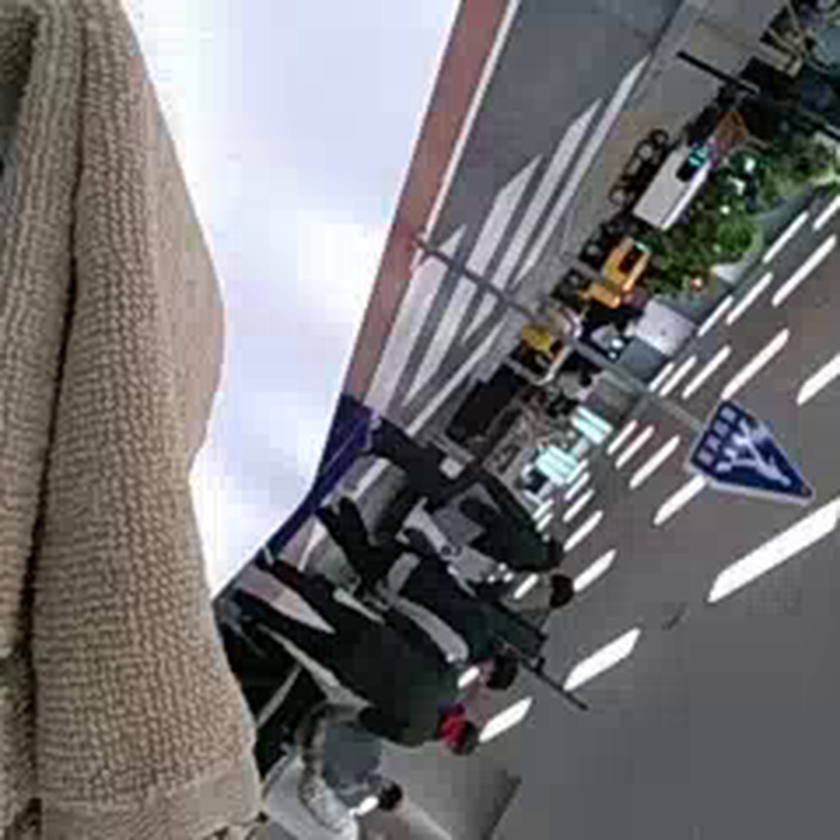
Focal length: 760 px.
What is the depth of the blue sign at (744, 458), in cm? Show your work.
Real span ≈ 44.4 cm
Endpoints: (706, 427), (795, 501)
Span in pixels = sqrt((795 - 706)^2 + (501 - 427)^2) = 116 px
Depth = focal length * real span / span in pixels = 760 * 44.4 / 116 = 290.9 cm
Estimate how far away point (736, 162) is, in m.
6.732
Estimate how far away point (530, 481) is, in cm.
793.1
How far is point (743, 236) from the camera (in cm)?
689.7
